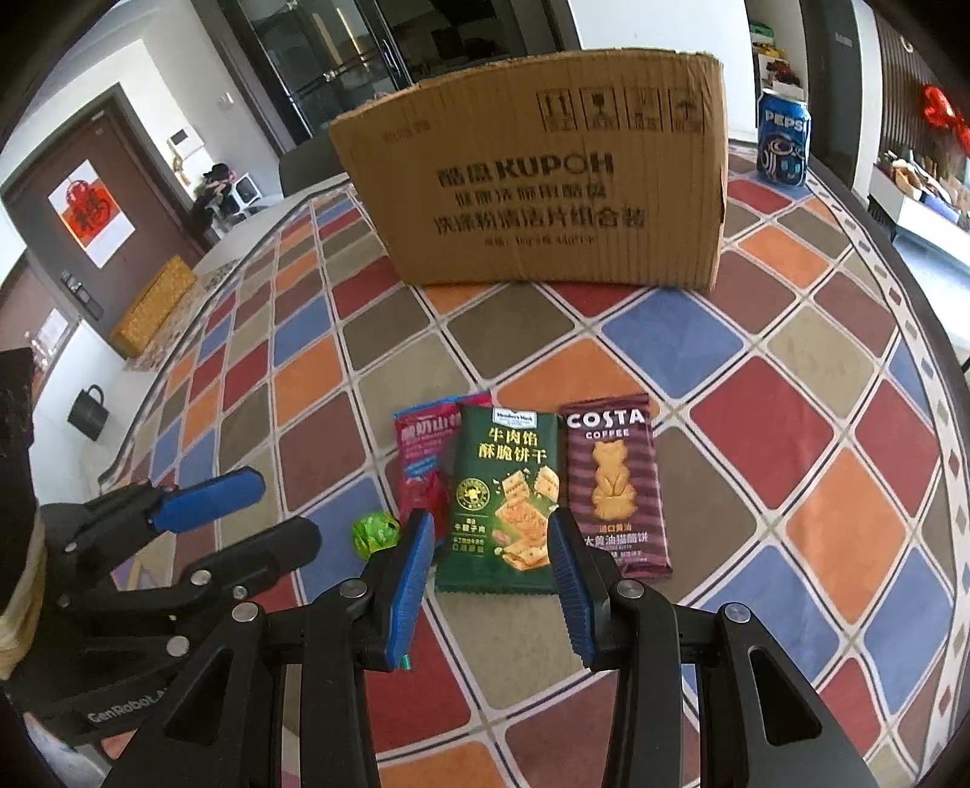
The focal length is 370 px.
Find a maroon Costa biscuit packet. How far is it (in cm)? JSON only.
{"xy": [611, 455], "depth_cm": 15.9}
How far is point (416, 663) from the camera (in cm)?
13.9
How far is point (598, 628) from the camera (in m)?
0.07
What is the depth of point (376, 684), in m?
0.14
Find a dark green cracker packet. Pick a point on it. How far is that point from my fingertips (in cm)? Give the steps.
Where the fingertips would meet: pixel (493, 520), depth ~ 12.9 cm
Dark green cracker packet: pixel (507, 477), depth ~ 15.4 cm
Forward = object depth - fingertip depth = 15.4 - 12.9 = 2.5 cm
Right of the fingertips ~ 0.6 cm
Down from the fingertips ~ -1.2 cm
Total distance = sqrt(forward**2 + right**2 + down**2) = sqrt(2.5**2 + 0.6**2 + (-1.2)**2) = 2.8 cm
